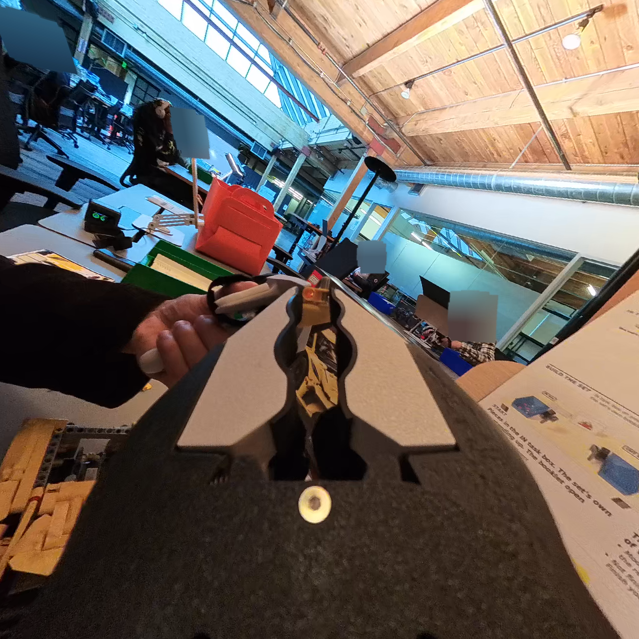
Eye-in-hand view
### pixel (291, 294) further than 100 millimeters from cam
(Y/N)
Y

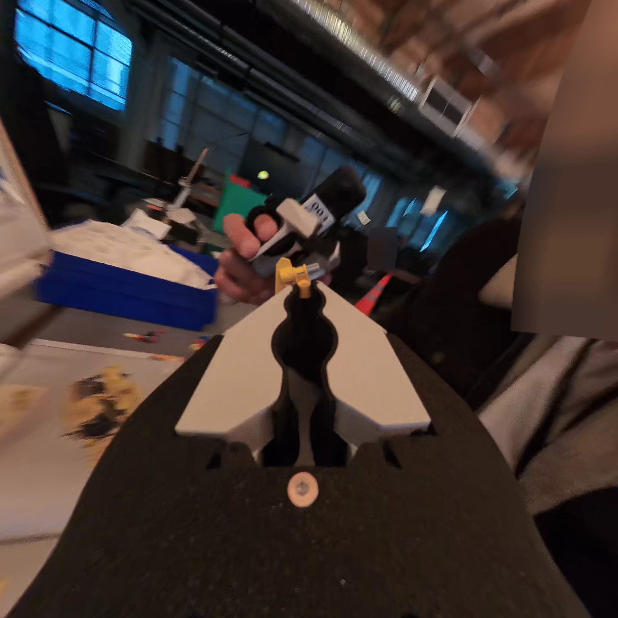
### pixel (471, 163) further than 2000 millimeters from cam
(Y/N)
Y

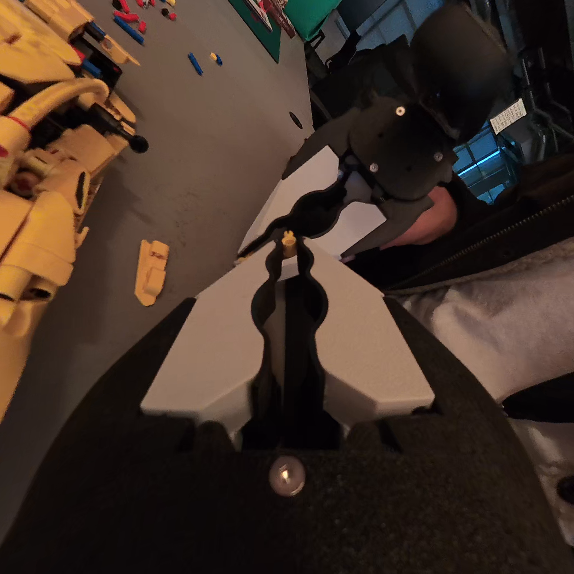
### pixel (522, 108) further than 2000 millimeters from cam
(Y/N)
Y

